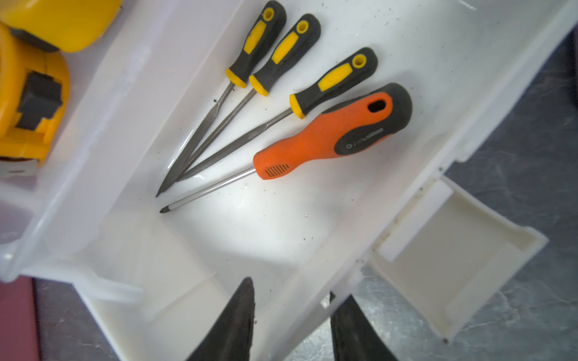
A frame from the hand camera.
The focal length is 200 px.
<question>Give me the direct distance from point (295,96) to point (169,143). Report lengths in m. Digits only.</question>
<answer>0.108</answer>
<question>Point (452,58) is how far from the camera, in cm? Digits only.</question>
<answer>12.3</answer>
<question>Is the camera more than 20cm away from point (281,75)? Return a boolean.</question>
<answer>false</answer>
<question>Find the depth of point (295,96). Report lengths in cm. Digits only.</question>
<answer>13.4</answer>
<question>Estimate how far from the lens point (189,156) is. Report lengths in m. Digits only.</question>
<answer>0.166</answer>
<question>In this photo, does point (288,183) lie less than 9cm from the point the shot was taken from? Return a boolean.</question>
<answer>false</answer>
